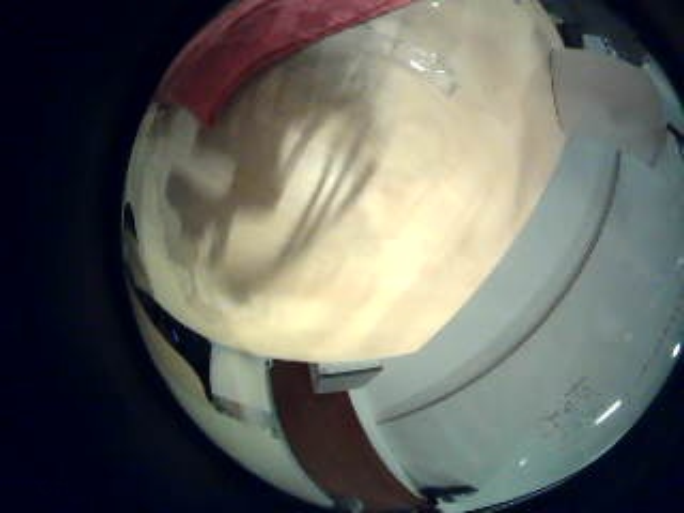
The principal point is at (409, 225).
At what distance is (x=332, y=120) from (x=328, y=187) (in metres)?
0.039

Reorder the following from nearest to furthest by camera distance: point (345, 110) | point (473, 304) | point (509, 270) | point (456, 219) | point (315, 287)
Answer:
point (345, 110)
point (315, 287)
point (456, 219)
point (509, 270)
point (473, 304)

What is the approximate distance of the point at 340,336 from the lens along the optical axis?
0.534 ft

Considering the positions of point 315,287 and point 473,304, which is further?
point 473,304

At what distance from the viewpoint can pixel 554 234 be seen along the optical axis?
1.694ft

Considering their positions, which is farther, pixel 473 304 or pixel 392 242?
pixel 473 304

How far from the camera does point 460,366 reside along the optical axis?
1.922 ft

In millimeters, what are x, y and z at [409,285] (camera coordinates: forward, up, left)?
(172, -66, 1)

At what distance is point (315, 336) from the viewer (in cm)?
14.4

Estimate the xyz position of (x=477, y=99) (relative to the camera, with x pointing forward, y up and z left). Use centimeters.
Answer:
(10.5, 10.6, -5.6)

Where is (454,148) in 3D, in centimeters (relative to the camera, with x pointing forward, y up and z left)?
(11.8, 6.2, -3.5)

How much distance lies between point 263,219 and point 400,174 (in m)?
0.096

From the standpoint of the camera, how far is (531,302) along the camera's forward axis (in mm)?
506

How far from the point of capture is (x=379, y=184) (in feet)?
0.348

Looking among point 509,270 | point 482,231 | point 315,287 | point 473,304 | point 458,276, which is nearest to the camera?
point 315,287

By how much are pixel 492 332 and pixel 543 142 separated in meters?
0.720

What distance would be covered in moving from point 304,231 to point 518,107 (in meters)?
0.234

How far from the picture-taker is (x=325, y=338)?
15.3 centimetres

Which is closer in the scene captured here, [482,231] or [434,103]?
[434,103]

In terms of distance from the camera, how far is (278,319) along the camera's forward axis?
0.369 feet

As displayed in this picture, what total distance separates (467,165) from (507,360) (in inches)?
30.82

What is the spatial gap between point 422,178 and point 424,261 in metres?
0.087

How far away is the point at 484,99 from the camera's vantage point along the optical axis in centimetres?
10.8
